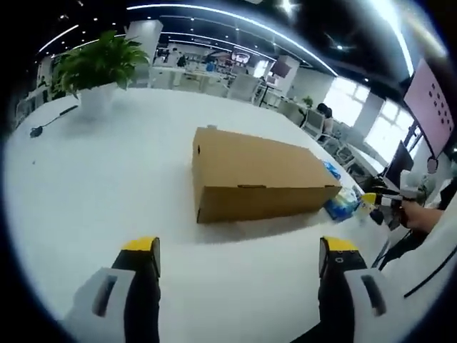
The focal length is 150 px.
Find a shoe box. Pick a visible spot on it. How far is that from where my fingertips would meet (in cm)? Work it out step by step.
Where the fingertips would meet: pixel (234, 232), depth ≈ 12.4 cm
Shoe box: pixel (260, 175), depth ≈ 21.3 cm
Forward = object depth - fingertip depth = 21.3 - 12.4 = 8.9 cm
Right of the fingertips ≈ 3.6 cm
Down from the fingertips ≈ -4.9 cm
Total distance = sqrt(forward^2 + right^2 + down^2) = sqrt(8.9^2 + 3.6^2 + (-4.9)^2) = 10.8 cm
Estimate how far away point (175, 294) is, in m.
0.129
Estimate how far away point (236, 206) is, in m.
0.214
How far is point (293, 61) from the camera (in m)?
4.796
